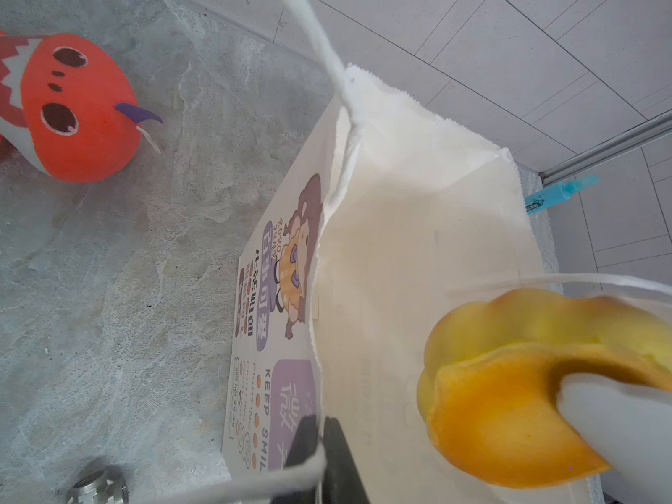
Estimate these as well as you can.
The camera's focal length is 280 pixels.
vertical offset, wrist-cam image, gripper line to the red plush fish
[centimeters] Round it.
=> up 10 cm
30 cm forward along the gripper axis — would that still leave it short of the red plush fish?
=> no
so is the red plush fish left of the tool tip or what
=> yes
